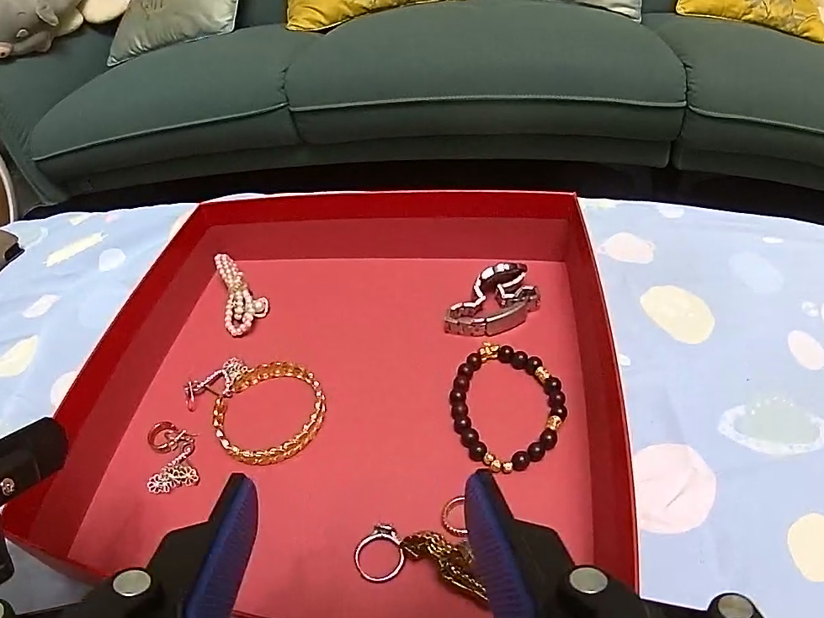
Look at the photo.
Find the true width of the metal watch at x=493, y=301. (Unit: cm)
3.3 cm
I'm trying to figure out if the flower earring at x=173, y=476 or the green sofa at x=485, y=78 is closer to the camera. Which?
the flower earring
